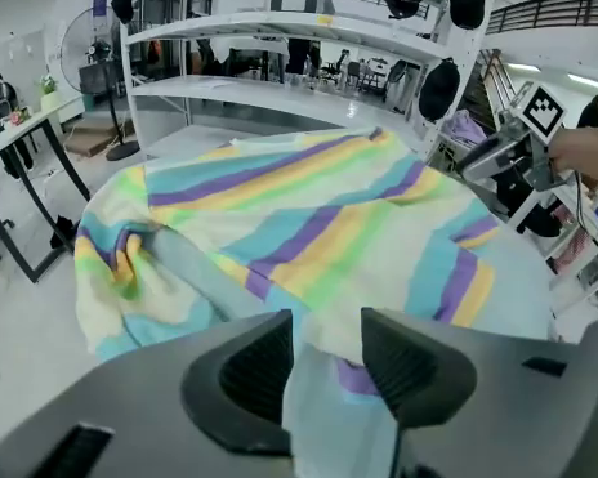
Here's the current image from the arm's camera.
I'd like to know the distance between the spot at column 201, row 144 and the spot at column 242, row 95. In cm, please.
Around 73.3 cm, point to point.
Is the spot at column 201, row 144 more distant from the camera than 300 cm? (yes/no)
no
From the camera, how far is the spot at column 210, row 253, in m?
That's 0.189 m.
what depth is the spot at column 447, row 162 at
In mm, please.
1311 mm from the camera.
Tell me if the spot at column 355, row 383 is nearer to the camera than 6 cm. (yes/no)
no
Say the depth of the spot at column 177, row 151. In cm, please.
Estimated at 128.5 cm.
